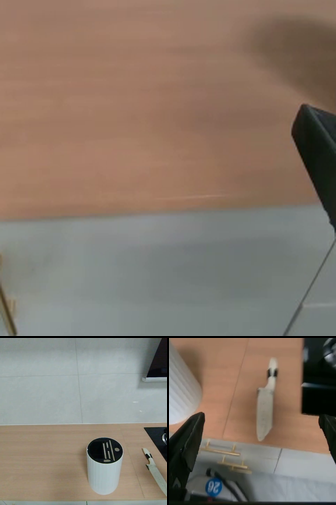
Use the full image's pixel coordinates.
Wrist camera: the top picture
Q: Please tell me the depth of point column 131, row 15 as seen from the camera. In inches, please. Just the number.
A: 26.3
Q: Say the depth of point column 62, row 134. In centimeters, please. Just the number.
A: 46.8
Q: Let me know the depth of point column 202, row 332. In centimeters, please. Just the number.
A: 68.4
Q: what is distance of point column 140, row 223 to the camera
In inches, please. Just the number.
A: 17.1
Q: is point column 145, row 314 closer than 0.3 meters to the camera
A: No
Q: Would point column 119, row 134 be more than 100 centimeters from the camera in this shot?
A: No
